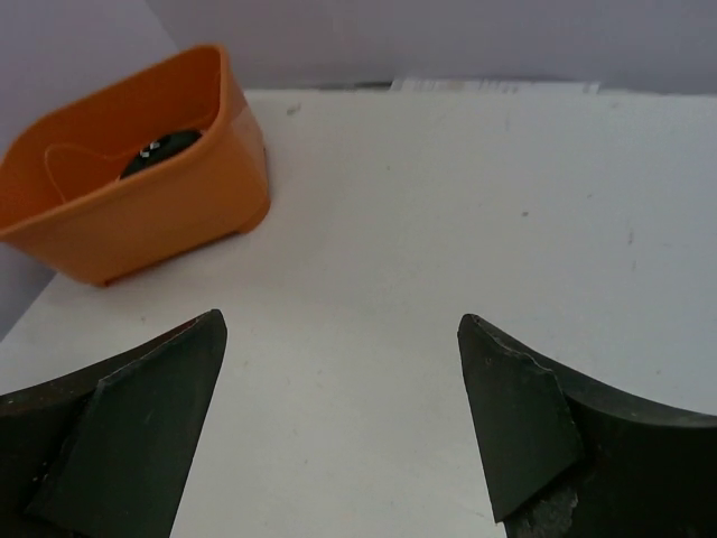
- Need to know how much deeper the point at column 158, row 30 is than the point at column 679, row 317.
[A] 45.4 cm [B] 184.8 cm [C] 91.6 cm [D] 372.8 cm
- A
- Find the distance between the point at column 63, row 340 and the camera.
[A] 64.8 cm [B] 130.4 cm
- A
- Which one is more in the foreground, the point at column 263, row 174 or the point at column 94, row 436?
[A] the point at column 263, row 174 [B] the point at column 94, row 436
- B
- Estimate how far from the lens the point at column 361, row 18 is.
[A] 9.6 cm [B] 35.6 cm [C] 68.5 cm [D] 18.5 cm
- C
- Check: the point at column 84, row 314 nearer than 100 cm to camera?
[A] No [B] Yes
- B
